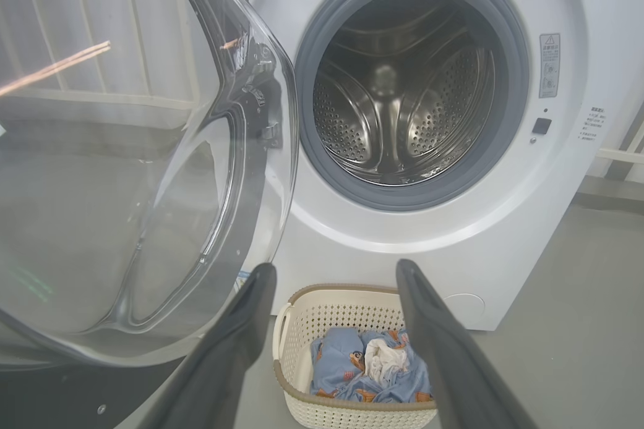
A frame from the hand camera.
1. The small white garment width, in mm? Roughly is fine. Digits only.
64
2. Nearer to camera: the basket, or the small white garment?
small white garment
